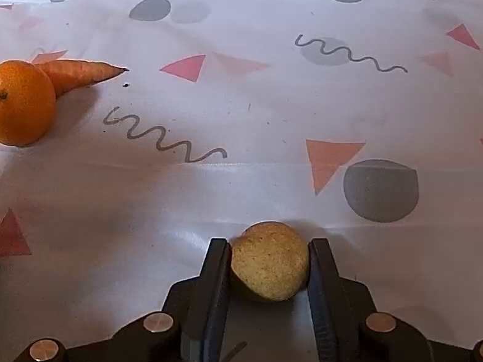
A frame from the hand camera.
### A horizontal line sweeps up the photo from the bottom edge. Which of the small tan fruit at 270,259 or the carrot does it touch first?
the small tan fruit

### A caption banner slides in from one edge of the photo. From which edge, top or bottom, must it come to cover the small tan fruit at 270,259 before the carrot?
bottom

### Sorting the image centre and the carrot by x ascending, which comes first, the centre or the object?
the object

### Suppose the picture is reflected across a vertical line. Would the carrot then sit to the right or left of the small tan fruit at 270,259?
right

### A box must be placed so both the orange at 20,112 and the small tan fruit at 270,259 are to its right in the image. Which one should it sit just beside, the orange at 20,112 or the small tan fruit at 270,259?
the orange

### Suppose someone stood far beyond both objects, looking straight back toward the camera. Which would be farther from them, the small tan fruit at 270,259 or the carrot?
the small tan fruit

